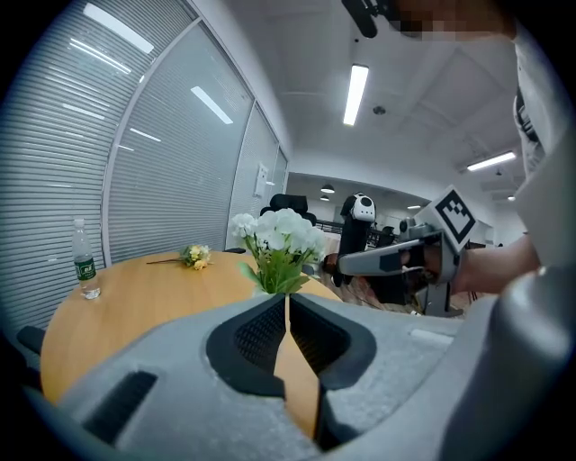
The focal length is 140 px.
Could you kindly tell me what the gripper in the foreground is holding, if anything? The gripper in the foreground does not appear to be holding anything.
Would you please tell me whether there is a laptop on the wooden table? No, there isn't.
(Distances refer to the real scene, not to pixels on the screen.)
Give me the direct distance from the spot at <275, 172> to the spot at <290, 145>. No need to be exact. Roughly 104cm.
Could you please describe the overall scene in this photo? The photo shows an indoor office-like space with a wooden table beside large windows or glass panels with blinds. On the table are a plastic bottle, a flower lying on its side and a bunch of white flowers with green leaves. A gripper fills the foreground, and another gripper-like device with a black-and-white square marker is visible on the right, near a person's arm.
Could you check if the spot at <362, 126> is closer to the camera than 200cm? No.
